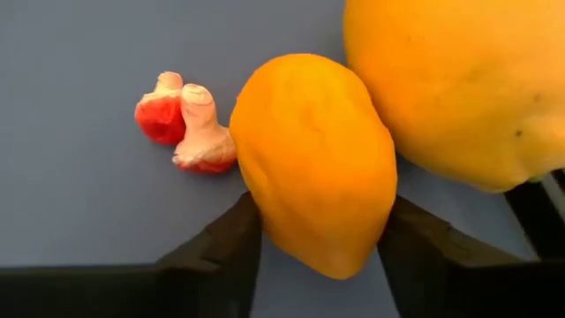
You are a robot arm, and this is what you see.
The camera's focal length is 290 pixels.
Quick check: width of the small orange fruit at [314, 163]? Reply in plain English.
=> The small orange fruit at [314, 163] is approximately 4.8 cm in width.
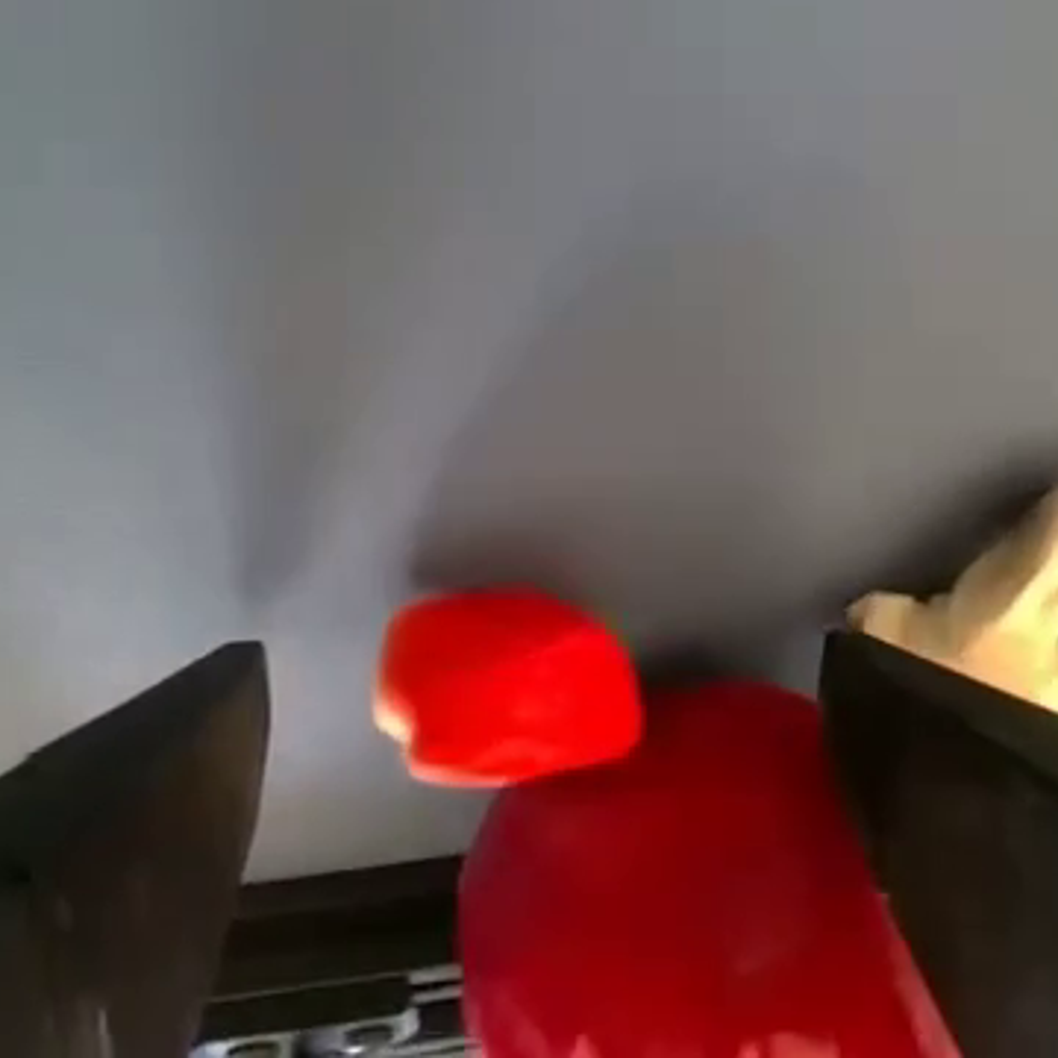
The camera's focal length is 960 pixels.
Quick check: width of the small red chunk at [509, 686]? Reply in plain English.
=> The small red chunk at [509, 686] is approximately 2.9 cm in width.
